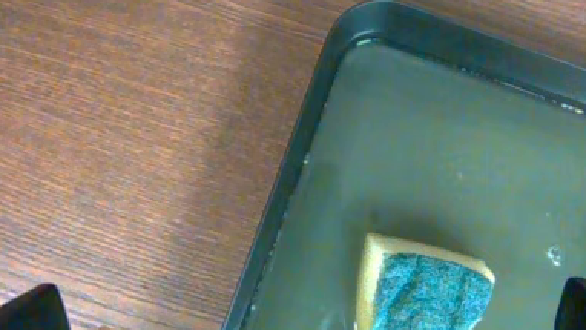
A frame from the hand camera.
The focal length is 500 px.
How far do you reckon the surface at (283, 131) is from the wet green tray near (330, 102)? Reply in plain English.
I'd say 27 mm.

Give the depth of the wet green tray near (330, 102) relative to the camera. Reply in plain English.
242 mm or so.

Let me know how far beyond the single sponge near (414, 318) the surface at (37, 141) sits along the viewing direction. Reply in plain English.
41 mm.

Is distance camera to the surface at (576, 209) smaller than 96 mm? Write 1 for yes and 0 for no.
0

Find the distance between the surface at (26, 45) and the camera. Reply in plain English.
253 mm.

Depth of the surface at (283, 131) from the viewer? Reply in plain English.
It's roughly 246 mm from the lens.

